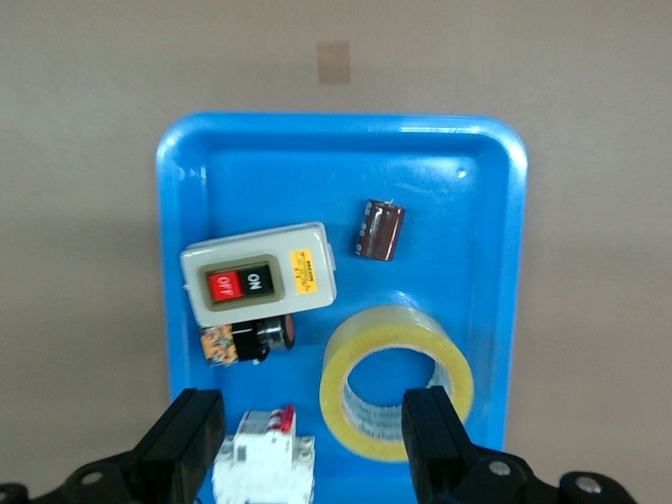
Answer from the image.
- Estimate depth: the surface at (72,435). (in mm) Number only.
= 353
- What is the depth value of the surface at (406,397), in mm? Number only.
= 144
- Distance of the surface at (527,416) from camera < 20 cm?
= no
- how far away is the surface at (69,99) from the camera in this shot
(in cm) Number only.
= 30.5
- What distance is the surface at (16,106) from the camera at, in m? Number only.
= 0.306
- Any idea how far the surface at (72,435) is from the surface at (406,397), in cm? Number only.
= 34.8
